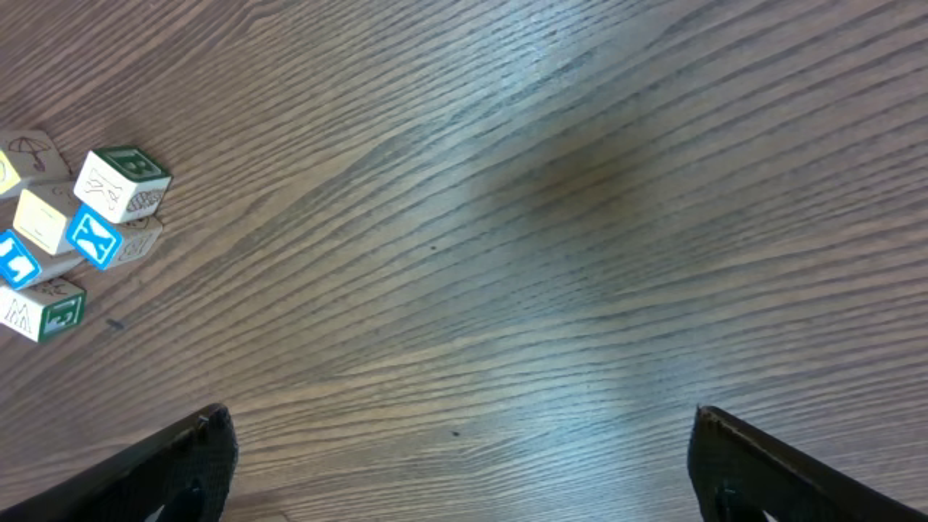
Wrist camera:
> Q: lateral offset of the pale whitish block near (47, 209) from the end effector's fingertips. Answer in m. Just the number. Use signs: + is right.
-0.238
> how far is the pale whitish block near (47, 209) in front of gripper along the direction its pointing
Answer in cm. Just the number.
18.1
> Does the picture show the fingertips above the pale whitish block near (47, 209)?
no
